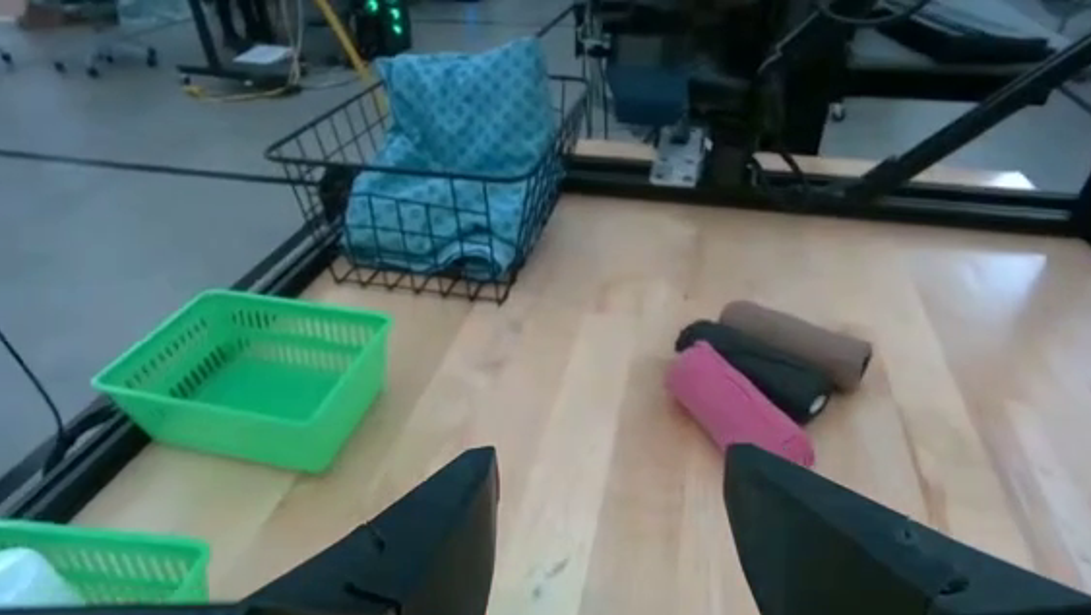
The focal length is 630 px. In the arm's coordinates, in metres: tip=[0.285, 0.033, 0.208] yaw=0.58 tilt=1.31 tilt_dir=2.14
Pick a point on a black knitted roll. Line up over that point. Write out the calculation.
Black knitted roll: at (793, 385)
Where the gripper would land: below the image
Offset right in the image ≈ 0.145 m
Offset up in the image ≈ 0.243 m
Image right, in the arm's axes = (cos(yaw), sin(yaw)) = (cos(0.58), sin(0.58)) = (0.836, 0.548)
Image up, in the arm's axes = (-sin(yaw), cos(yaw)) = (-0.548, 0.836)
Move = offset right × image right + offset up × image up = 0.145 × (0.836, 0.548) + 0.243 × (-0.548, 0.836) = (-0.012, 0.283) m
Goal = tip + move = (0.285, 0.033) + (-0.012, 0.283) = (0.273, 0.316) m
Length of the move = √((-0.012)² + 0.283²) = 0.283 m
Lined up already (within 0.02 m)? 0.283 ≥ 0.02, so no
